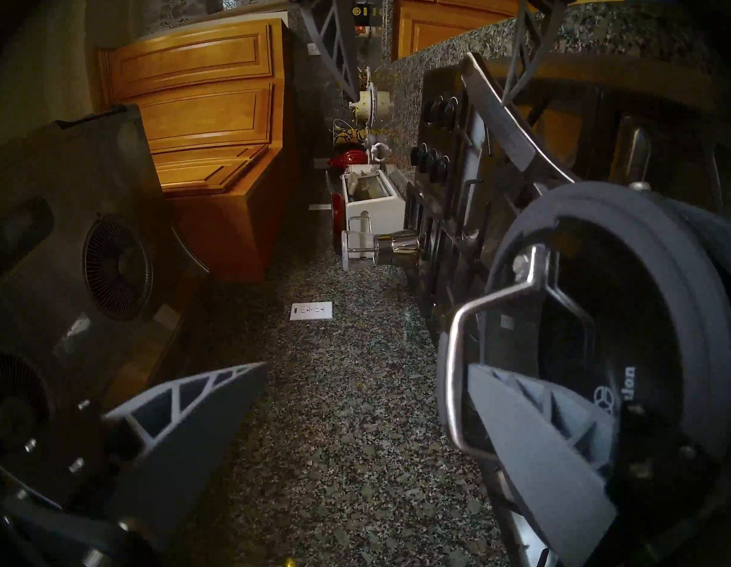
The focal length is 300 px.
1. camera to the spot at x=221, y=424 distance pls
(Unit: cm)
8.1 cm
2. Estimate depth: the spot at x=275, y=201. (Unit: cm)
109.9 cm
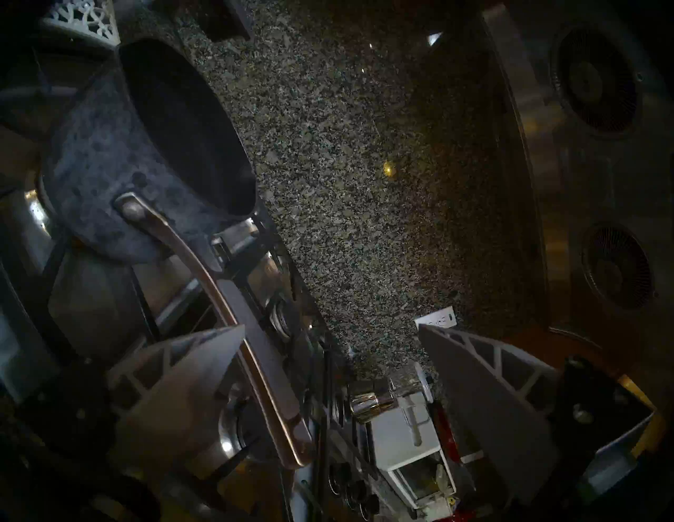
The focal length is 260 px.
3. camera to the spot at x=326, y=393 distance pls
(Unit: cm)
46.9 cm
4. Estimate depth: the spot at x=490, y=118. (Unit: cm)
52.4 cm
